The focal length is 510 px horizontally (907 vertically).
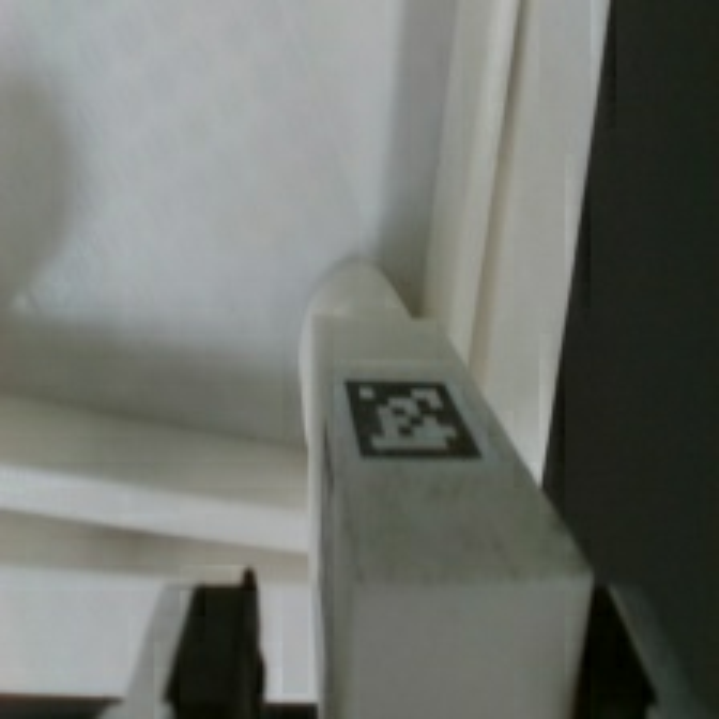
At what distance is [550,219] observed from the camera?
0.425 ft

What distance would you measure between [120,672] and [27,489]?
0.034 m

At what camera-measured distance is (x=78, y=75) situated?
130 millimetres

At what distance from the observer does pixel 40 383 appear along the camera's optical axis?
0.140 m

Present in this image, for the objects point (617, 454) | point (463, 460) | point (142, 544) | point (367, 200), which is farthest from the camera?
point (617, 454)

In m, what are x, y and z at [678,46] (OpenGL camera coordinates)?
(0.098, 0.054, -0.158)

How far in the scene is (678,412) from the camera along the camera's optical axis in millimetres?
179

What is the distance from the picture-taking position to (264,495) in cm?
13.3

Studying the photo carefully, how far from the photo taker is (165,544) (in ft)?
0.418

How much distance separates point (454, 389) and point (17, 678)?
0.115 metres

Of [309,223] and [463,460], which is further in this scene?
[309,223]

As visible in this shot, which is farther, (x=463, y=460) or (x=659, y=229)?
(x=659, y=229)

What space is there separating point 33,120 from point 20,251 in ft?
0.065

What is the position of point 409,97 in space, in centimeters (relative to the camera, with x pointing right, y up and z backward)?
(1.3, 4.1, -14.5)

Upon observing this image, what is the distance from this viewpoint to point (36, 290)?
0.136m

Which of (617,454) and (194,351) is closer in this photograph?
(194,351)

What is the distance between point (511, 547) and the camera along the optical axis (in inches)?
2.55

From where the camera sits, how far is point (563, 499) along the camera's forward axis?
17.7 centimetres

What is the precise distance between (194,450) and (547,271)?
99mm

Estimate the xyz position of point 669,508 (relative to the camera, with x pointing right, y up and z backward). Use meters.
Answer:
(0.111, -0.032, -0.185)

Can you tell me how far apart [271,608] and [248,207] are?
0.062 metres

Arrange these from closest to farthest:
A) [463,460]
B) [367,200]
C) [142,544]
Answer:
[463,460], [142,544], [367,200]
